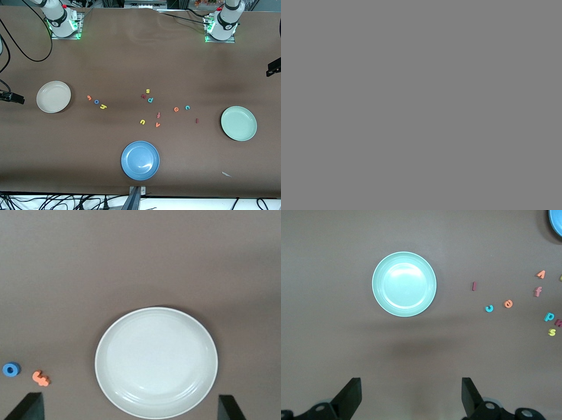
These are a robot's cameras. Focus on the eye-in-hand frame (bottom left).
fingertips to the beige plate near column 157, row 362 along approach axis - 326 mm
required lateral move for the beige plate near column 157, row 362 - right
